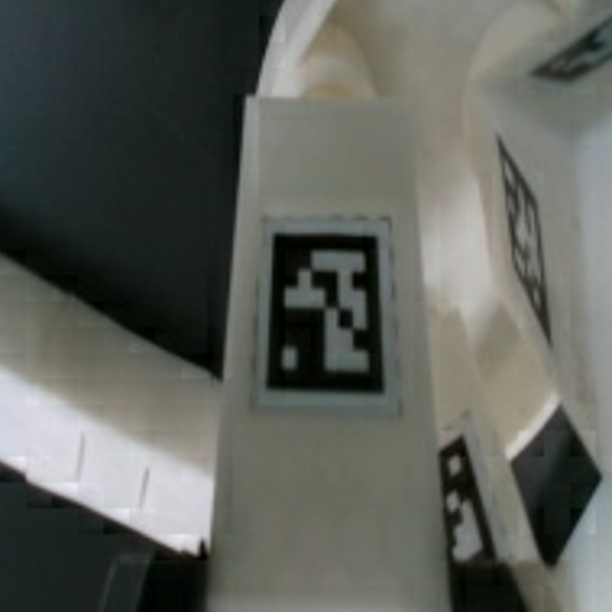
What's the camera depth reading for the surface at column 150, row 461, in centimetres? Roughly is fine.
Answer: 16 cm
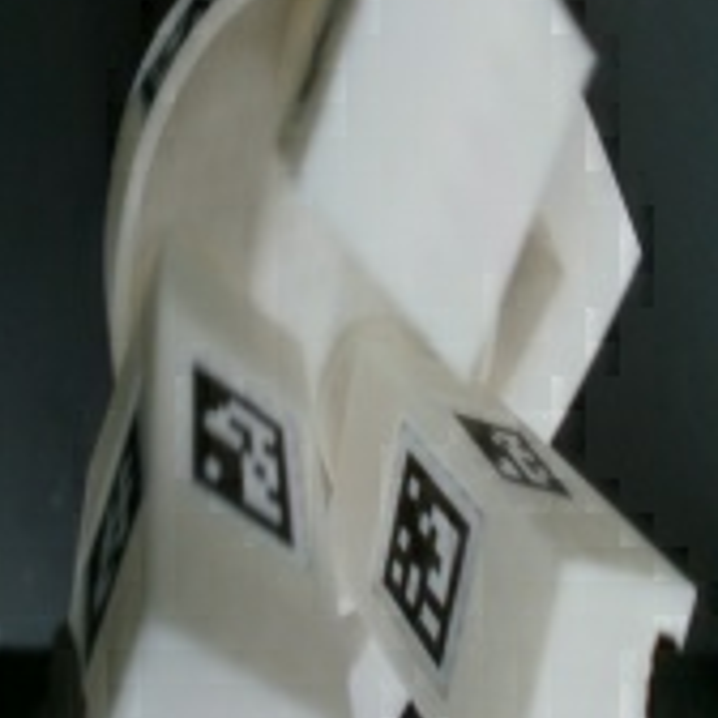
What's the camera depth reading for the surface at column 220, row 164, in centimetres? Roughly is fine.
Answer: 17 cm
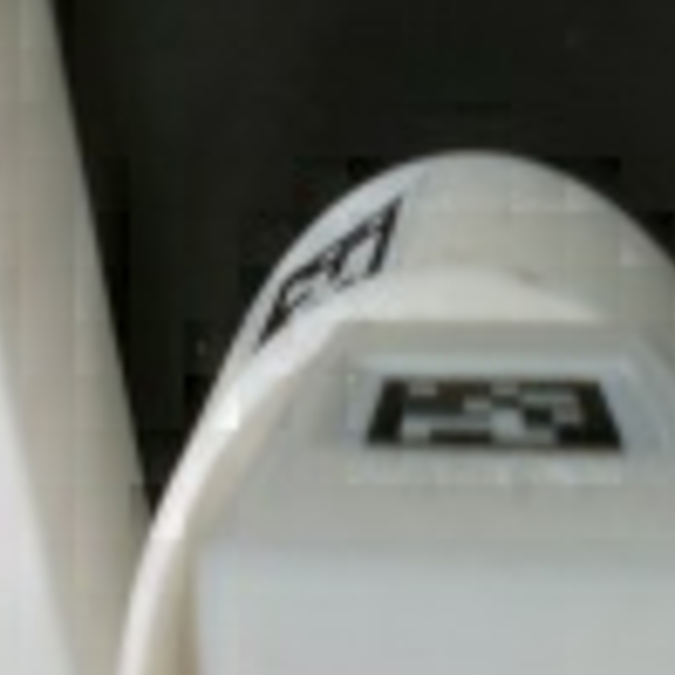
What's the camera depth reading for the surface at column 160, row 214, in centimetres? Roughly is fine.
Answer: 17 cm
